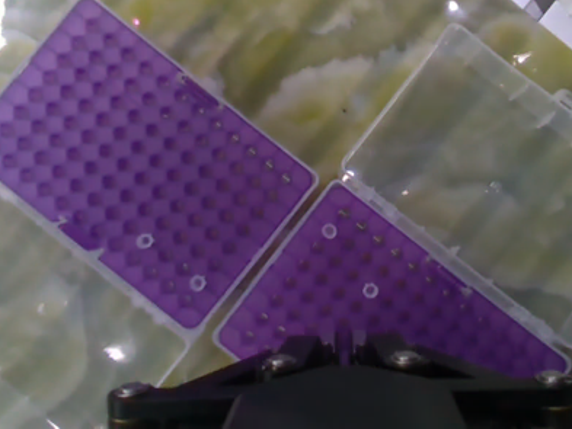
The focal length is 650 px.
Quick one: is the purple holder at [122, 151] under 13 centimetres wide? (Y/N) Y
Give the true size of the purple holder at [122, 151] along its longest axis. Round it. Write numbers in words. twelve centimetres
